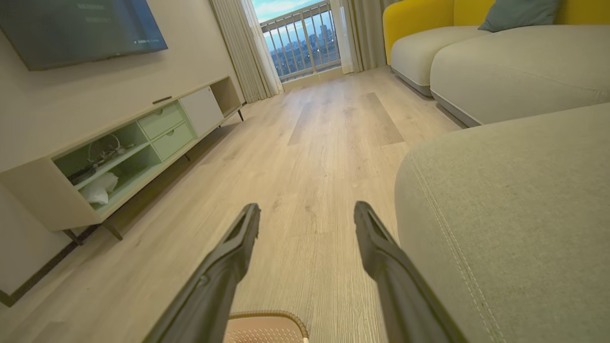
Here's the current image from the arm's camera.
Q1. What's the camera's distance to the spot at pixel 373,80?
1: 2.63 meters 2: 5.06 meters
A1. 1

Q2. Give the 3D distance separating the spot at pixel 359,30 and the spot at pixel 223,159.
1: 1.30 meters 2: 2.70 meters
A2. 2

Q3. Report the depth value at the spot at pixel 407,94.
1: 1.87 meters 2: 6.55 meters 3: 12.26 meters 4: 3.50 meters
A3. 1

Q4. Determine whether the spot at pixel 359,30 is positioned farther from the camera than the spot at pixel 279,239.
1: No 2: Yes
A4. 2

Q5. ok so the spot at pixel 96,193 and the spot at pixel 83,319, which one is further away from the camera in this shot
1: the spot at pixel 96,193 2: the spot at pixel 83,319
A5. 1

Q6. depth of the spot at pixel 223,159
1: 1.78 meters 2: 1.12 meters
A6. 1

